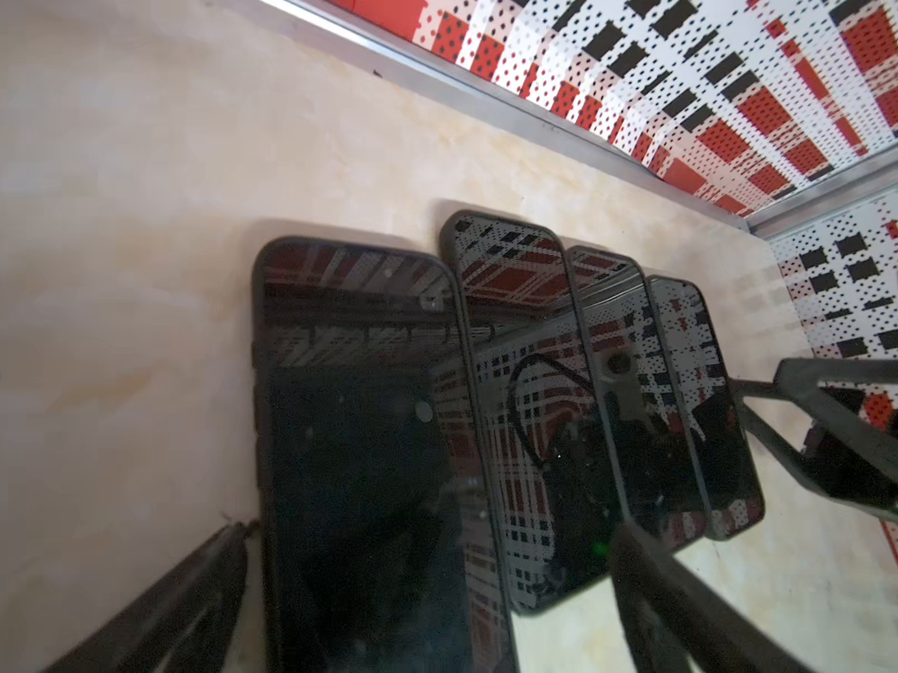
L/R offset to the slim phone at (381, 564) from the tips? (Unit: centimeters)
1.2 cm left.

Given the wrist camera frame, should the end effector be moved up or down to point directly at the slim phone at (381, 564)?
Down in the wrist-cam view.

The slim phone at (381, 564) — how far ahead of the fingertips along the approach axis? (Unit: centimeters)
Estimated 0.8 cm.

